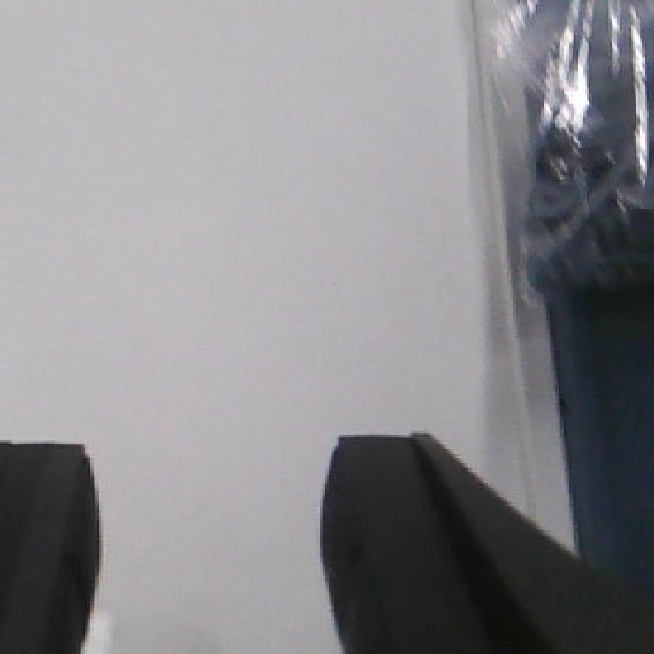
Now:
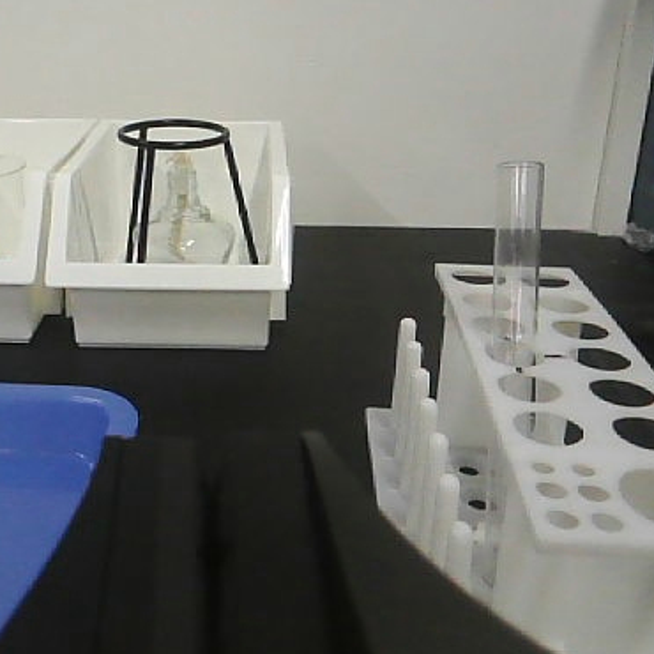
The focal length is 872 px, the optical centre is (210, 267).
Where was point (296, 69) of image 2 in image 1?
[129, 519]
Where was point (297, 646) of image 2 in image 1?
on the gripper
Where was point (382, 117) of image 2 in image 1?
[248, 565]
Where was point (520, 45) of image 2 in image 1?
hidden
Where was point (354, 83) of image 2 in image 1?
[205, 527]
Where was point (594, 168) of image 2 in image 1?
hidden
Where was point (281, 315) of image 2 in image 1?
out of view
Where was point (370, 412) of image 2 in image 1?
out of view
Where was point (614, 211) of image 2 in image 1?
out of view
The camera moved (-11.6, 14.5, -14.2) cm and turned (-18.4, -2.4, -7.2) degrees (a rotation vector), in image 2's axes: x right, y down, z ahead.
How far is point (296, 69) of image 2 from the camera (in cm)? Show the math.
Same point in image 1: (129, 519)
Lens distortion: small
Without the rotation = (129, 519) rotated by (18.4, 2.4, 7.2) degrees = (156, 223)
Parallax in y = 223 - 69 = 154 px
Pixels from centre = 223 - 267 = -44 px
Depth = (focal length * move down - pixels from centre * move ahead) / parallax = (872 * 14.5 - (-44) * (-14.2)) / 154 = (12644 - 624.8) / 154 = 12019.2 / 154 = 78.0 cm
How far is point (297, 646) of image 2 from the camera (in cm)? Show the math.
Same point in image 1: it moves with the camera, so can't triangulate
Estimated depth ~ 7.5 cm
